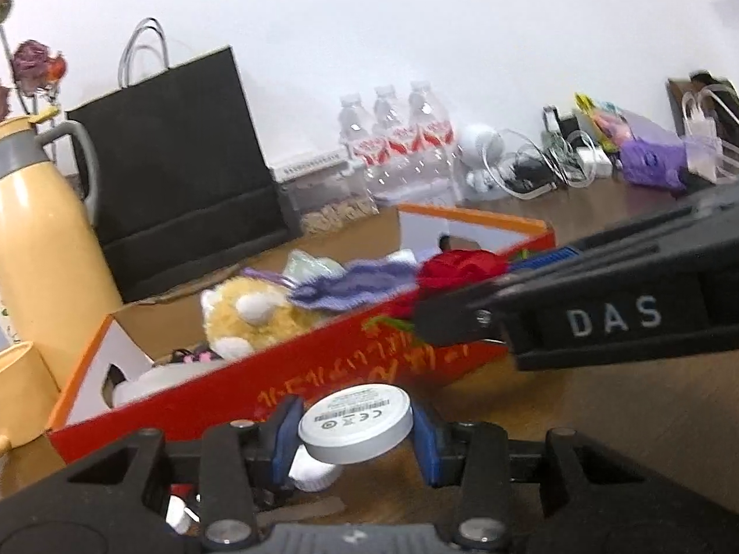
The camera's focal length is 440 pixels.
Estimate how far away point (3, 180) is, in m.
0.34
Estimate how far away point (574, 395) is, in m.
0.21
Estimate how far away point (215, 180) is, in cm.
53.3
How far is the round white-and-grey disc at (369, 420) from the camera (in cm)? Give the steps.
Physical size ≈ 3.4 cm
Opposite edges: (301, 441), (412, 408)
Apparent size = sqrt((412 - 301)^2 + (441 - 408)^2) = 116 px
Depth = focal length * physical size / apparent size = 440 * 3.4 / 116 = 12.9 cm
